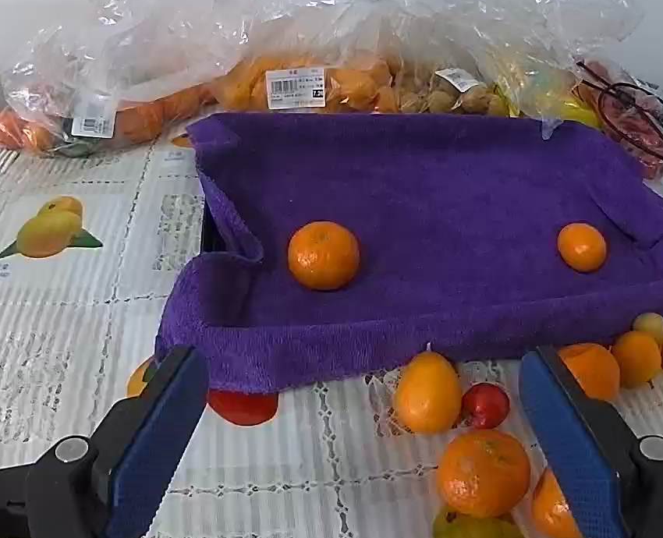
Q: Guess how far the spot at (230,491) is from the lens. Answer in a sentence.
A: Relative to the camera, the spot at (230,491) sits at a depth of 20.3 centimeters.
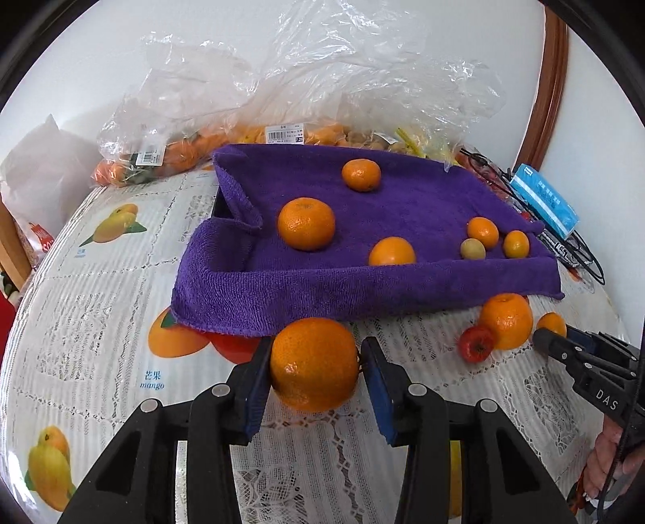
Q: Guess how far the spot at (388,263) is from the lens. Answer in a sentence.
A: Relative to the camera, the spot at (388,263) sits at a depth of 14.9 centimeters.
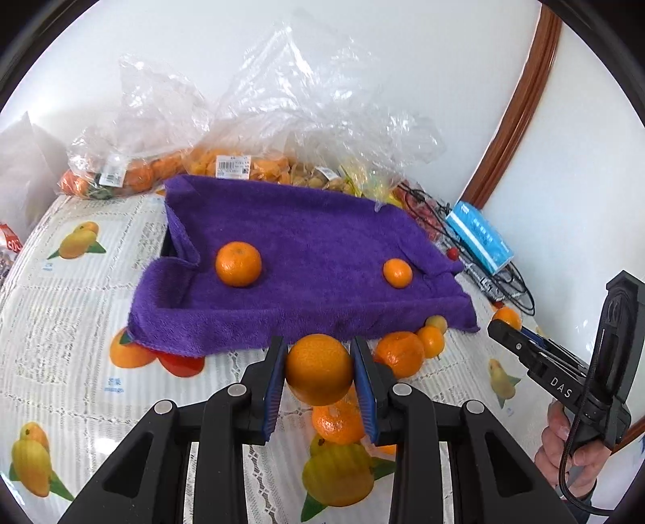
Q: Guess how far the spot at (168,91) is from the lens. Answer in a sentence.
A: Relative to the camera, the spot at (168,91) sits at a depth of 17.5 centimeters.
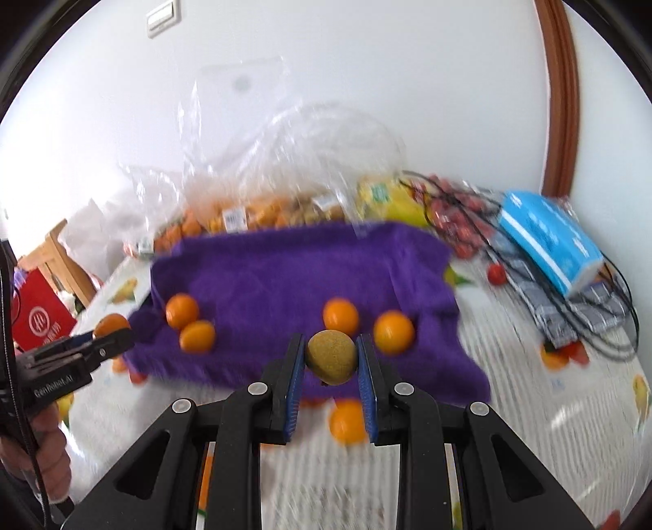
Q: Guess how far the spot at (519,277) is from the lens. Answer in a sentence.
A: Relative to the camera, the spot at (519,277) sits at a depth of 23.5 centimeters.
